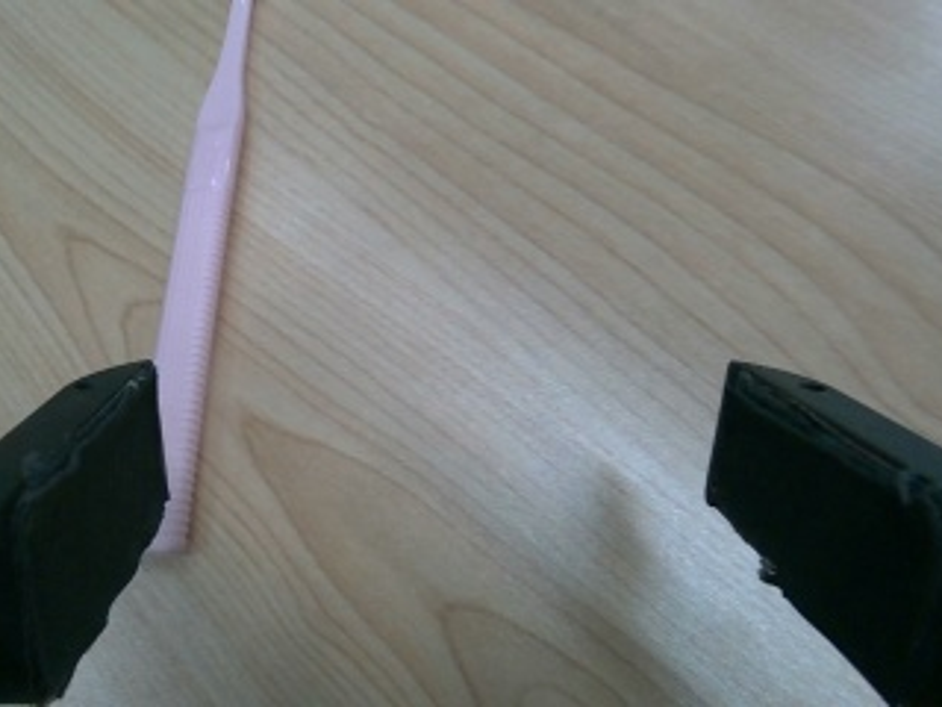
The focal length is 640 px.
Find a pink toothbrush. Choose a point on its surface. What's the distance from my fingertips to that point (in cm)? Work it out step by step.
Where the fingertips would meet: at (429, 390), depth ≈ 11.2 cm
Pink toothbrush: at (189, 301), depth ≈ 14.7 cm
Ahead = object depth − fingertip depth = 14.7 − 11.2 = 3.5 cm
Right of the fingertips ≈ -5.2 cm
Down from the fingertips ≈ -1.8 cm
Total distance = √(ahead² + right² + down²) = √(3.5² + (-5.2)² + (-1.8)²) = 6.5 cm
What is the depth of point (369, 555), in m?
0.130
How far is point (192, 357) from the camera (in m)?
0.144
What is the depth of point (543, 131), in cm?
16.2
